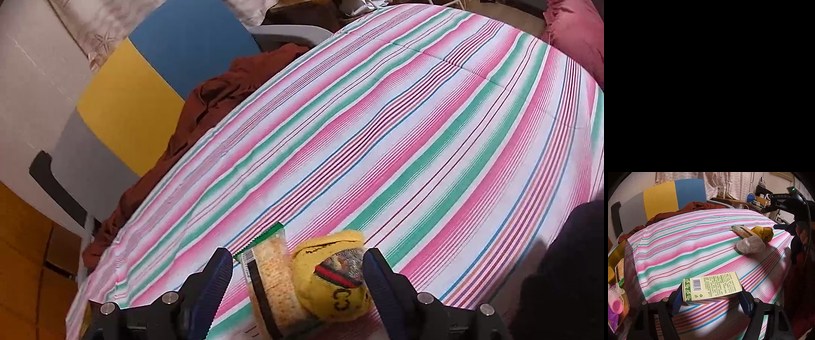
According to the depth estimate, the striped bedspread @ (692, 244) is 19.3cm from the camera.
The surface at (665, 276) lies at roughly 13.1cm from the camera.
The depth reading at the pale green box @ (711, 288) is 9.0cm.
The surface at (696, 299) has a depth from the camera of 8.2cm.
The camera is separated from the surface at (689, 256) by 16.7cm.
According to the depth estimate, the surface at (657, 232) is 23.8cm from the camera.
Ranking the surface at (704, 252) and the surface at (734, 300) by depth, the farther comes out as the surface at (704, 252).
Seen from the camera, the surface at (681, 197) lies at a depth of 62.2cm.
